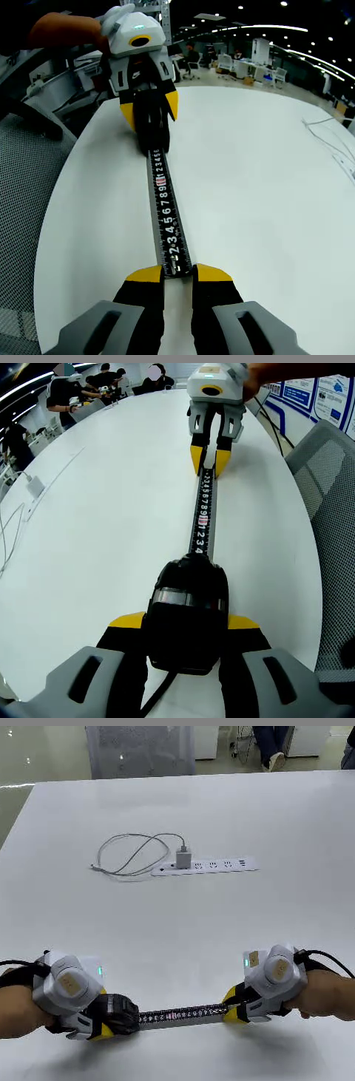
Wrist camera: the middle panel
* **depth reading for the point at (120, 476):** 26.0 centimeters.
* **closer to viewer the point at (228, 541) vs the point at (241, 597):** The point at (241, 597).
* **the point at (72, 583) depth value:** 16.9 centimeters.
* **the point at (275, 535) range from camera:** 17.9 centimeters.
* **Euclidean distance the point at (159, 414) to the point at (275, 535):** 60.1 centimeters.
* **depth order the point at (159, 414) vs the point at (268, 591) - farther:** The point at (159, 414).
